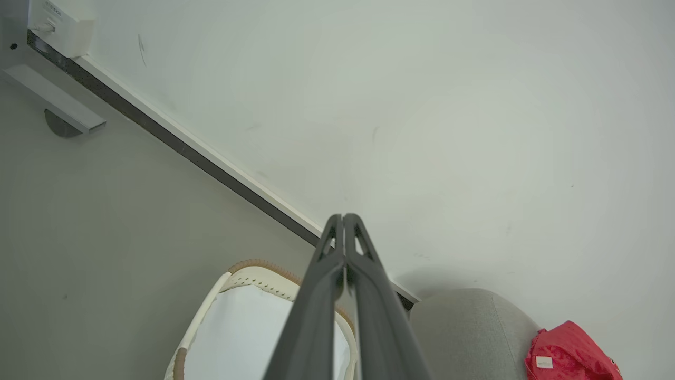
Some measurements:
A string stretched from the spot at pixel (176, 257) to the spot at pixel (248, 272) would measure 171 millimetres.
Comparing how far the spot at pixel (94, 19) and the spot at pixel (208, 329) are from the camera, the farther is the spot at pixel (94, 19).
From the lens, the spot at pixel (176, 257) is about 500 millimetres away.
Along the optical axis, the spot at pixel (575, 243) lies beyond the spot at pixel (217, 77) by 133 millimetres.
The depth of the spot at pixel (248, 272) is 447 millimetres.
From the spot at pixel (208, 329) to the spot at pixel (575, 243) it is 873 millimetres.
